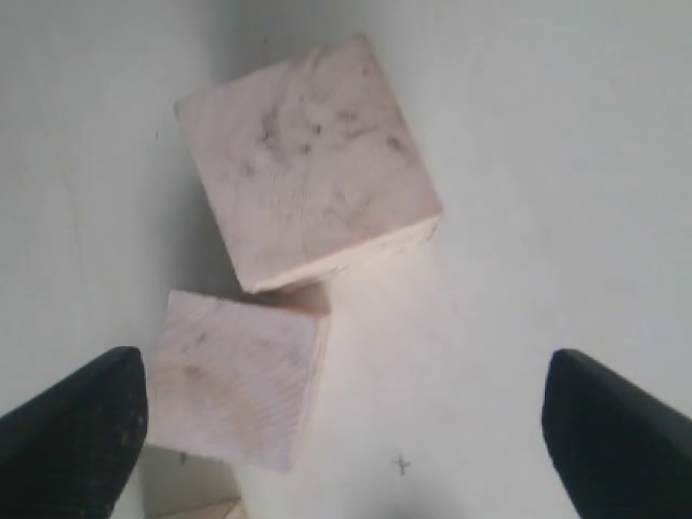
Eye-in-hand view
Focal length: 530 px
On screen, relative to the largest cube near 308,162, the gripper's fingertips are lower.
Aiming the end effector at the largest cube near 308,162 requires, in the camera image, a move up.
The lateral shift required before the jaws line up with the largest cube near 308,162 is 13 mm to the left.
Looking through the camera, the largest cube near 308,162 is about 187 mm away.
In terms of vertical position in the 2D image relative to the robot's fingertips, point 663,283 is further up.
